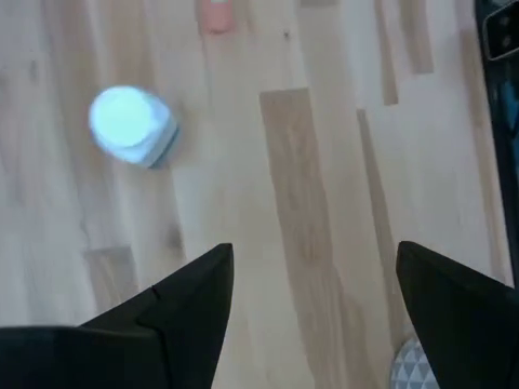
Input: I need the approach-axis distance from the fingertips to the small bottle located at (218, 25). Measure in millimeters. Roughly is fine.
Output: Around 247 mm to go.
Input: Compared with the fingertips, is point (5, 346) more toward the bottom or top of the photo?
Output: Point (5, 346) is nearer the bottom of the photo than the fingertips.
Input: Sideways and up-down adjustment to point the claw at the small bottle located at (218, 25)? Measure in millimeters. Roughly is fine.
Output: Correction is 68 mm left and 94 mm up.
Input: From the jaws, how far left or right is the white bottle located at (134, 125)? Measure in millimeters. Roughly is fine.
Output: Probably 105 mm left.
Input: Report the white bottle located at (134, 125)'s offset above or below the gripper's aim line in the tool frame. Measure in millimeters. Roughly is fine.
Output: 23 mm up in the wrist view.
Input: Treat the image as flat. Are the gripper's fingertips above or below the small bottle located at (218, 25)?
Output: In the image, the gripper's fingertips are below the small bottle located at (218, 25).
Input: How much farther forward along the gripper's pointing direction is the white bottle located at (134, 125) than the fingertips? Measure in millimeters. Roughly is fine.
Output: Something like 126 mm.
